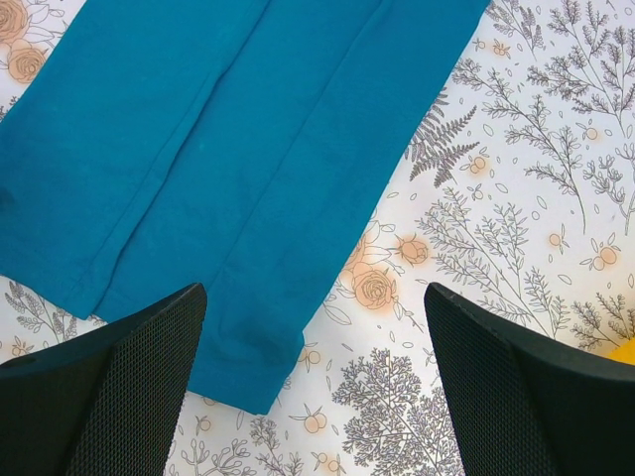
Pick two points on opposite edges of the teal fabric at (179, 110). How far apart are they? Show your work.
True span ≈ 24.9 cm
Edge pixels: (59, 46), (370, 212)
Span in the image = √((370 − 59)² + (212 − 46)²) = 353 px
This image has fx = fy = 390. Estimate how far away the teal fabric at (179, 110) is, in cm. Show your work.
Depth = focal length × true span / span in the image = 390 × 24.9 / 353 = 27.5 cm
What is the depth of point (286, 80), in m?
0.282
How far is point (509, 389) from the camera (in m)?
0.084
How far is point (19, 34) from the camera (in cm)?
27.7
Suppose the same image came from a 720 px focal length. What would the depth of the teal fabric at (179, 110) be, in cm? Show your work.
Depth = focal length × true span / span in the image = 720 × 24.9 / 353 = 50.8 cm
